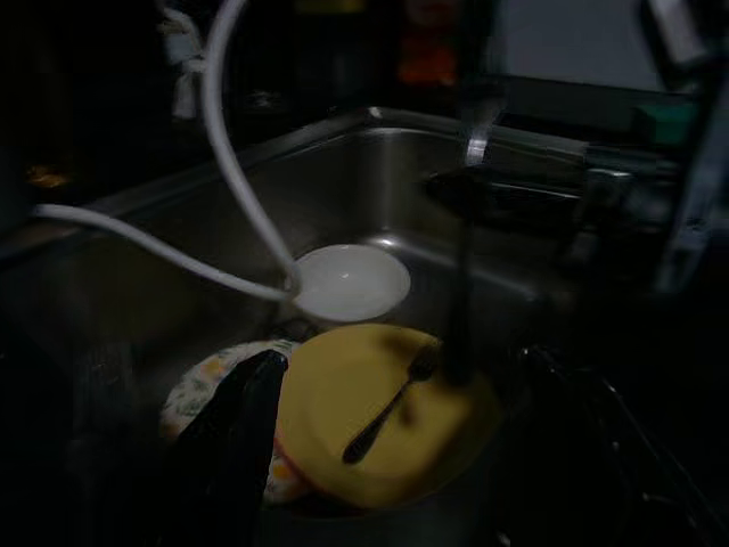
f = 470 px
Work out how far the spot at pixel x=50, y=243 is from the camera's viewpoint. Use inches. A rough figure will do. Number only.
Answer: 13
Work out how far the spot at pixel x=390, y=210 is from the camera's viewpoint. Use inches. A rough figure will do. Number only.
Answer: 25
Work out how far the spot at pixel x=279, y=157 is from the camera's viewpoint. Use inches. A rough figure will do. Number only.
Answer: 20
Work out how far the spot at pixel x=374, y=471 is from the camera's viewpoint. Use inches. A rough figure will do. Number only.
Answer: 15
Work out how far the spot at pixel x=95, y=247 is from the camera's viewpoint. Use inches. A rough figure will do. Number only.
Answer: 14
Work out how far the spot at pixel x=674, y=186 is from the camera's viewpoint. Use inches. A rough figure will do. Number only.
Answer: 6
